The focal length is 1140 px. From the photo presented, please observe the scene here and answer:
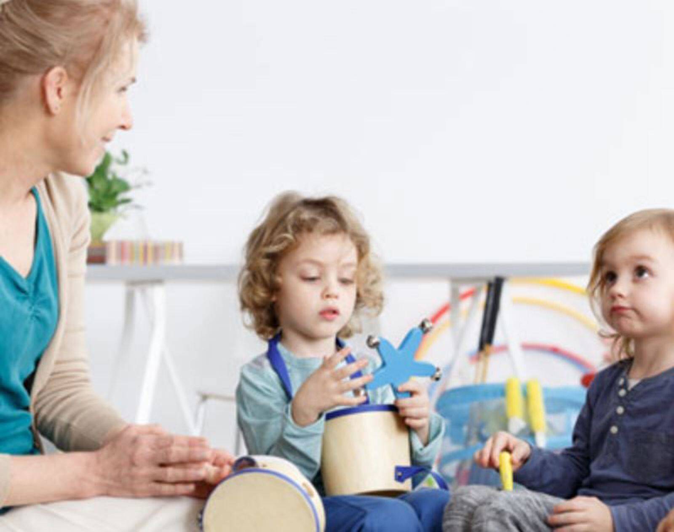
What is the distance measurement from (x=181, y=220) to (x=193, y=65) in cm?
64

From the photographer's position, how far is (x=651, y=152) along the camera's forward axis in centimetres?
468

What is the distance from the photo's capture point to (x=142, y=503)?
1498 mm

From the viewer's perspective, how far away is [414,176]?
15.3 feet

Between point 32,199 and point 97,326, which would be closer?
point 32,199

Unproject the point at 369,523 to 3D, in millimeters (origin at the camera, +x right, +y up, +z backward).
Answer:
(45, -355, -1576)

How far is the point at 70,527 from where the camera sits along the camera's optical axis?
1455 millimetres

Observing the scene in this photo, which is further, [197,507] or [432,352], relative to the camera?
[432,352]

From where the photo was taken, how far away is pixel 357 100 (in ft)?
15.4

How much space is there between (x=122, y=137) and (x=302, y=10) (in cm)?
91

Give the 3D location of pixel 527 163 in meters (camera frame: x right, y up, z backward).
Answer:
(0.78, 0.42, -4.67)

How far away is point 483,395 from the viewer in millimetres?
2676

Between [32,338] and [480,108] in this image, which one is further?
[480,108]

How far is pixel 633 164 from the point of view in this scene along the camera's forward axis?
15.4ft

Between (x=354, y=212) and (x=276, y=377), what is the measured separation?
36cm

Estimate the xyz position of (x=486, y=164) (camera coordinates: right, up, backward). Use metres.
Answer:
(0.61, 0.41, -4.66)

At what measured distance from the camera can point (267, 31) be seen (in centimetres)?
470

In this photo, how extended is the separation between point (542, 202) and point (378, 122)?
2.45 feet

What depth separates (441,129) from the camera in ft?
15.4

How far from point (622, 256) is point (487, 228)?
118 inches

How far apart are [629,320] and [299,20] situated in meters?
3.30

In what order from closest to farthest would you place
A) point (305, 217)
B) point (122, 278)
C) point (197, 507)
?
point (197, 507) < point (305, 217) < point (122, 278)

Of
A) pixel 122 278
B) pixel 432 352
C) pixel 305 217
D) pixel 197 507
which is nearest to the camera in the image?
pixel 197 507
